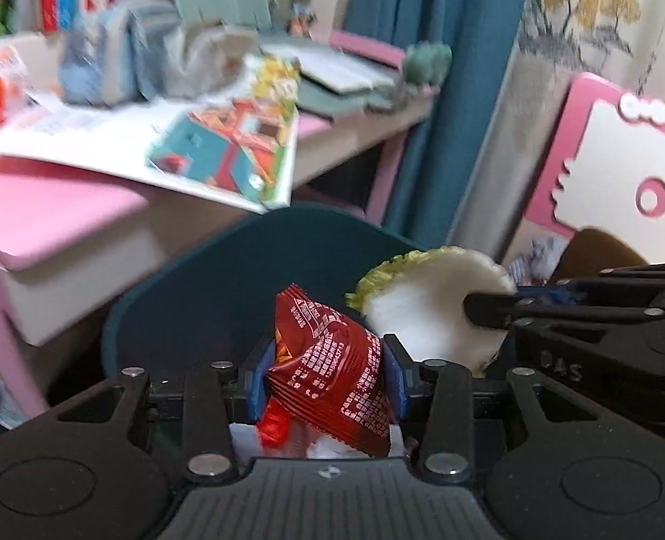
What depth does the camera see the spot at pixel (163, 403) at in inches? Round it. -> 4 in or so.
What depth does the camera see the spot at pixel (273, 244) at in inches? Round it. -> 12 in or so.
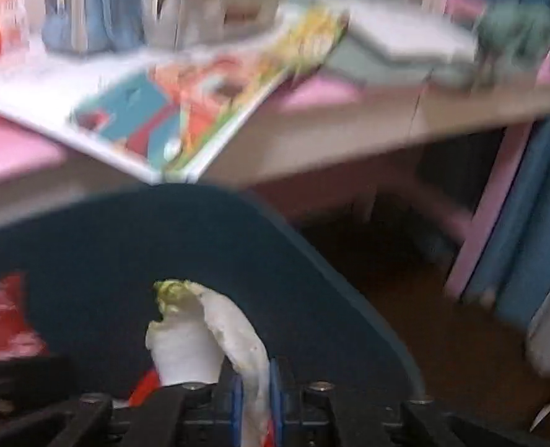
What depth does the camera see the spot at pixel (522, 258) at in inches? Round it. -> 43 in or so.
What depth does the camera see the spot at pixel (372, 276) at in inches? Round it. -> 51 in or so.
